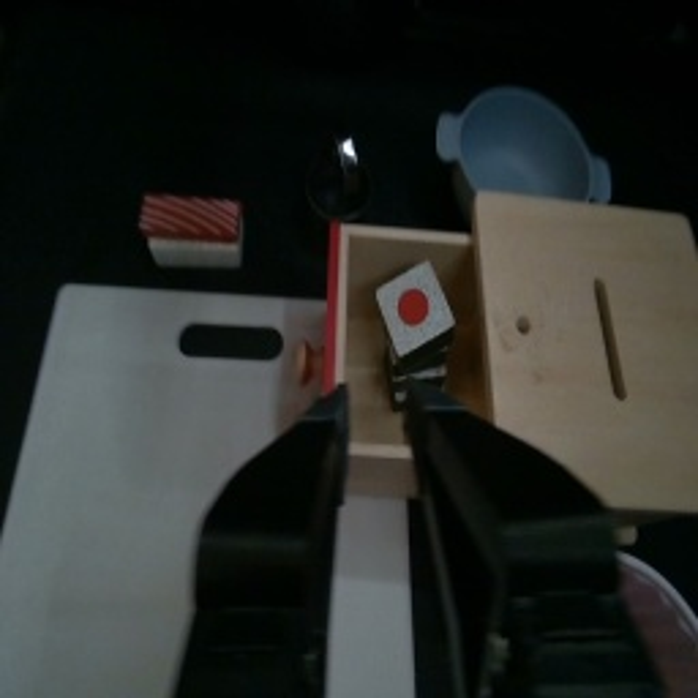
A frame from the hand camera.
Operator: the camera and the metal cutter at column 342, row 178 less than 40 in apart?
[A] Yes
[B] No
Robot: [A] Yes
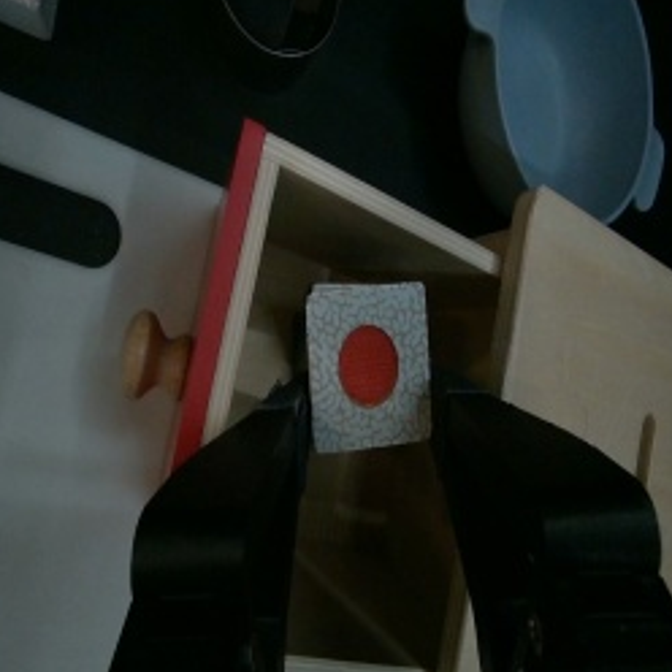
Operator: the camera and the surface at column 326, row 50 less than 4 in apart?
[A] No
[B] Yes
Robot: [A] No
